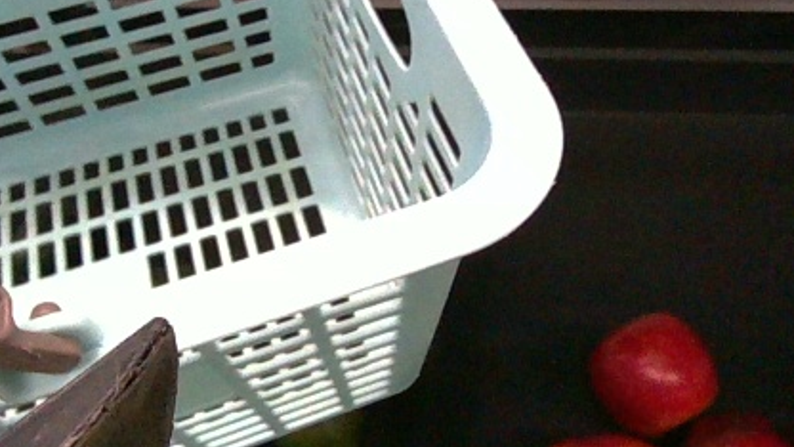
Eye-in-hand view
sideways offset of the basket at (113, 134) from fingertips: 0.184 meters to the left.
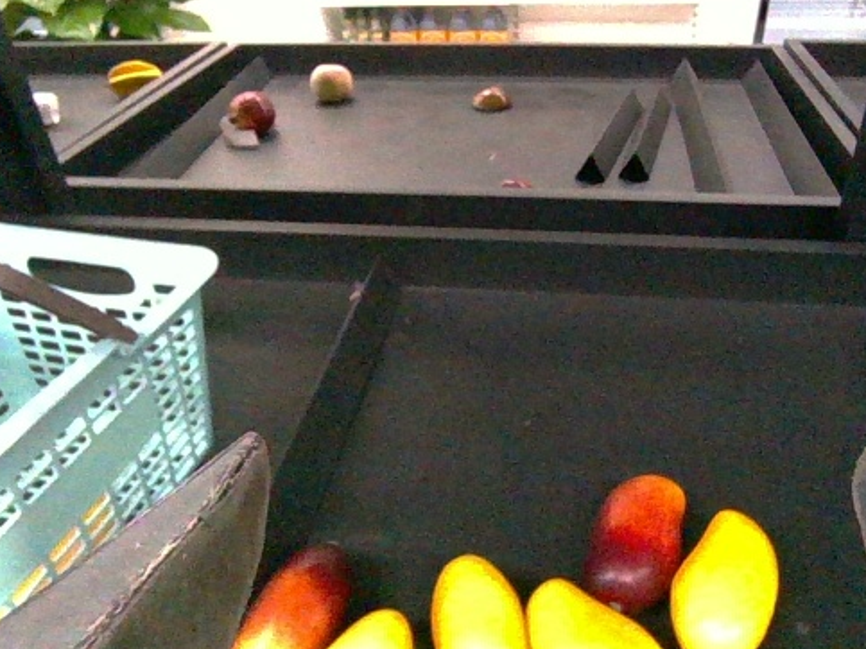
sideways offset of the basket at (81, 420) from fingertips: 0.271 meters to the left.
